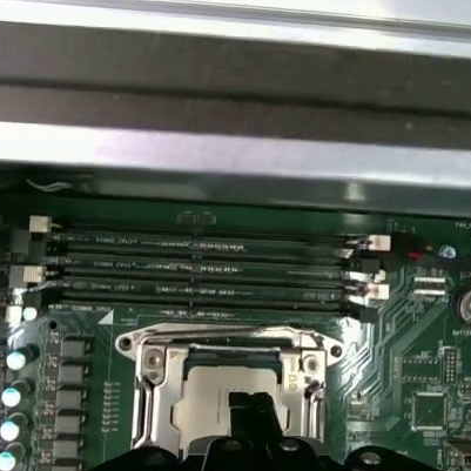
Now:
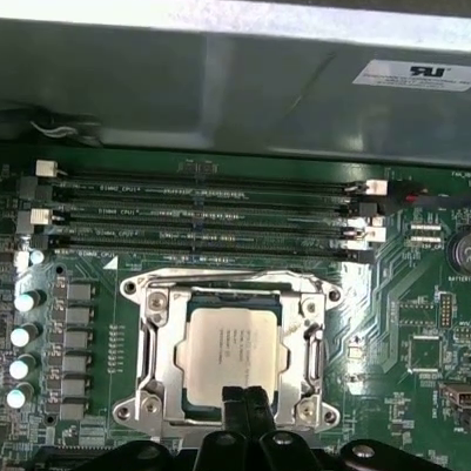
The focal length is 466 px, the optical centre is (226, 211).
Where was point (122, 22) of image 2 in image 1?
[113, 163]
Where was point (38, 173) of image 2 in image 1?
[31, 229]
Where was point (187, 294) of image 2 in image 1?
[184, 351]
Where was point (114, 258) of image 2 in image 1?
[110, 313]
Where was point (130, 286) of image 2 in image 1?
[126, 341]
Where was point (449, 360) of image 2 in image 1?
[453, 417]
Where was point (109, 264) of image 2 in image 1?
[105, 319]
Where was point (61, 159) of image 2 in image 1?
[56, 212]
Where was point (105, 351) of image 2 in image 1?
[99, 410]
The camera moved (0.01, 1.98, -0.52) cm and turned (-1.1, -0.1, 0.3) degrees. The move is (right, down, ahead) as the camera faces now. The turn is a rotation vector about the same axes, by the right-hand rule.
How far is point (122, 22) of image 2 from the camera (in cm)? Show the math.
Match in image 1: (113, 163)
Lens distortion: small
Corrected for the turn = (113, 163) rotated by (1.1, 0.1, -0.3) degrees = (113, 155)
Parallax in y = 155 − 22 = 133 px
Pixels from centre = 155 − 211 = -56 px
Depth = (focal length × move down − pixels from centre × move ahead) ÷ parallax = (466 × 1.98 − (-56) × (-0.52)) ÷ 133 = (922.68 − 29.12) ÷ 133 = 893.56 ÷ 133 = 6.7 cm
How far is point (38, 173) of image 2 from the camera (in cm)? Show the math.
Match in image 1: (31, 229)
Lens distortion: small
Corrected for the turn = (31, 229) rotated by (1.1, 0.1, -0.3) degrees = (32, 221)
Parallax in y = 221 − 173 = 48 px
Pixels from centre = 221 − 211 = 10 px
Depth = (focal length × move down − pixels from centre × move ahead) ÷ parallax = (466 × 1.98 − 10 × (-0.52)) ÷ 48 = (922.68 − (-5.2)) ÷ 48 = 927.88 ÷ 48 = 19.3 cm
